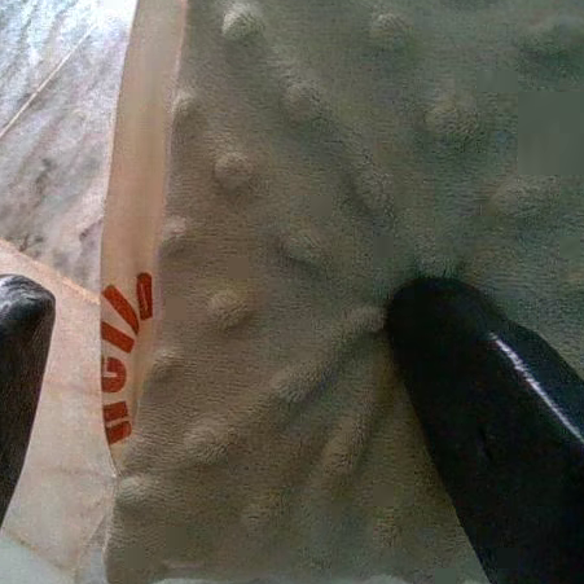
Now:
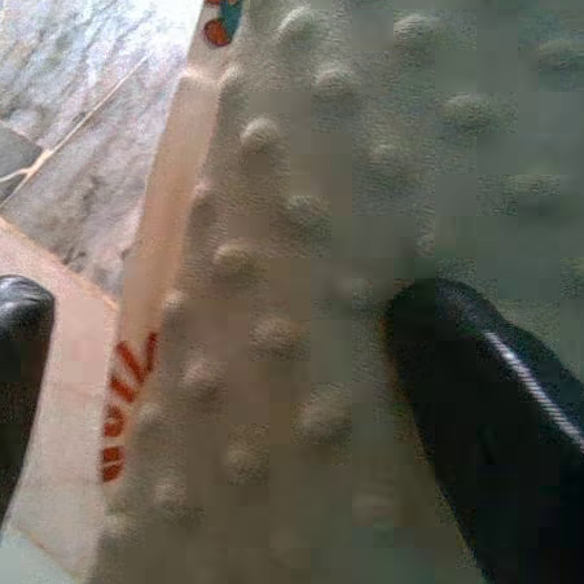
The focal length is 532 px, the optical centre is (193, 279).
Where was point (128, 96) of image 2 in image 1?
[73, 74]
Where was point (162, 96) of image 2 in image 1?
[110, 71]
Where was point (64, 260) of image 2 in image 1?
[20, 248]
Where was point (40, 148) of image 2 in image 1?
out of view
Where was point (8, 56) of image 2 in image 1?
out of view
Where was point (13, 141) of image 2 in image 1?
out of view
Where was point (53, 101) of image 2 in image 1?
out of view
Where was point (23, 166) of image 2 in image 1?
out of view
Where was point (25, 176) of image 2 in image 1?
out of view
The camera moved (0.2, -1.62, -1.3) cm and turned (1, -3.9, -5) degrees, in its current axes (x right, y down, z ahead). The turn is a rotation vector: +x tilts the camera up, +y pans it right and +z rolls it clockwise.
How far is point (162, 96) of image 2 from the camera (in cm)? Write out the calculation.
In image 1: (110, 71)
Lens distortion: small
With the camera's turn undone = (110, 71) rotated by (-1, 3.9, 5) degrees = (165, 78)
Parallax in y = 78 - 96 = -18 px
Pixels from centre = 78 - 279 = -201 px
Depth = (focal length * move down - pixels from centre * move ahead) / parallax = (532 * (-1.62) - (-201) * (-1.3)) / (-18) = (-861.84 - 261.3) / (-18) = -1123.14 / (-18) = 62.4 cm
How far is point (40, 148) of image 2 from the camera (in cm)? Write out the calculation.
In image 1: out of view, so can't triangulate
Depth ~ 61.4 cm
